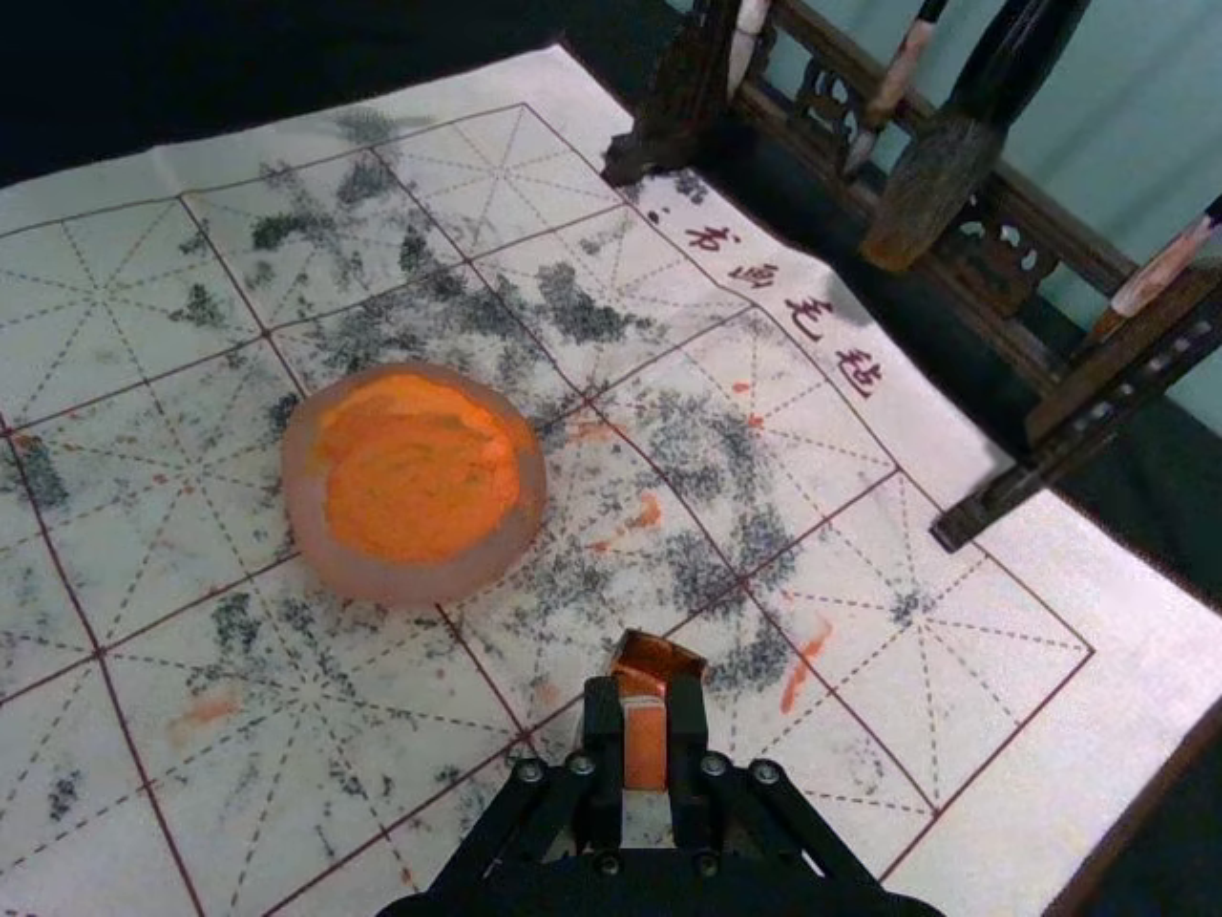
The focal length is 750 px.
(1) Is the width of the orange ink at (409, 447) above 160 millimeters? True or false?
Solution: false
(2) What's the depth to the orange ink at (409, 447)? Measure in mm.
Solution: 282 millimeters
